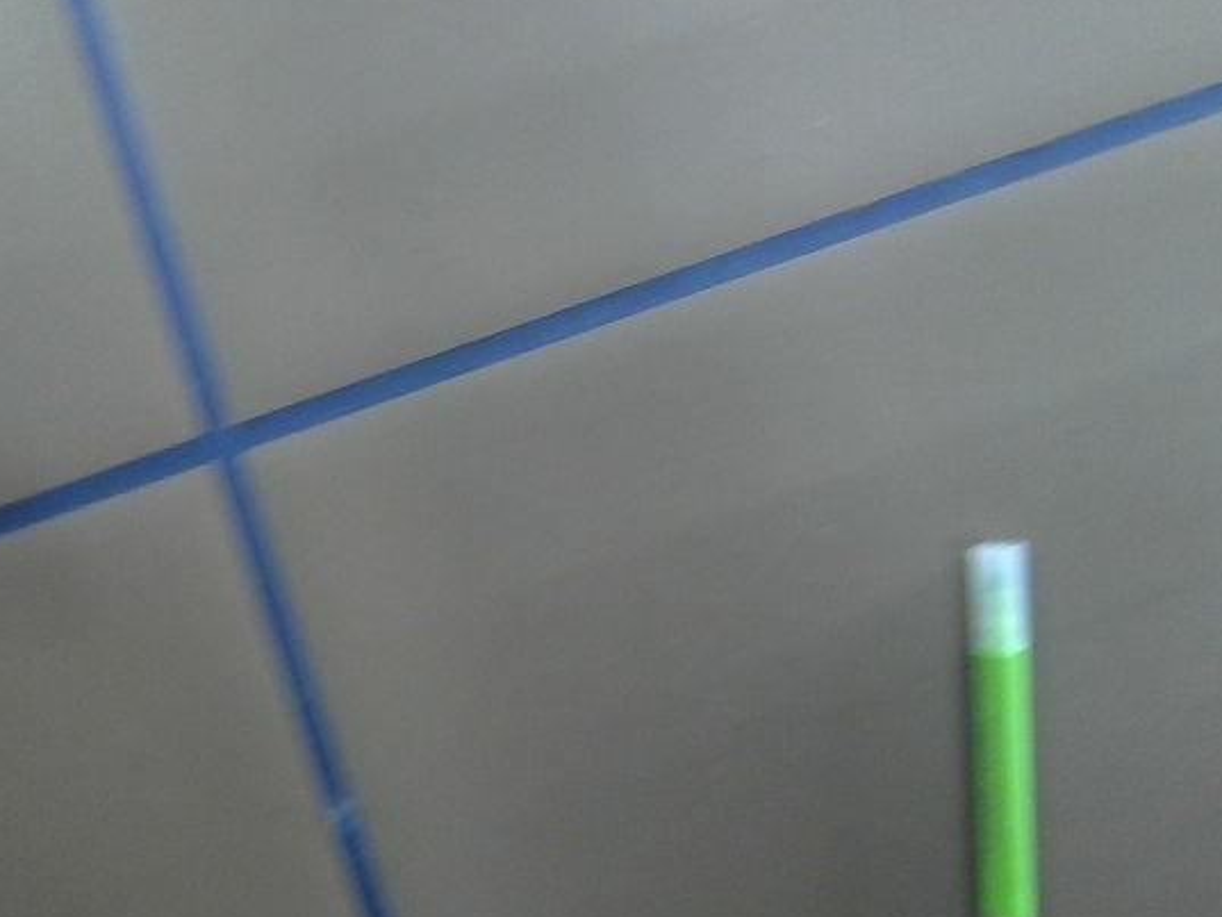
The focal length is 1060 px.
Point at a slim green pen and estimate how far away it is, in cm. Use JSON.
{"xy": [1004, 724], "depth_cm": 36.9}
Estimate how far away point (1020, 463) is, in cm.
37.1
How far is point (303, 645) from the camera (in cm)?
37.1
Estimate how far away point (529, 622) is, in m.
0.371
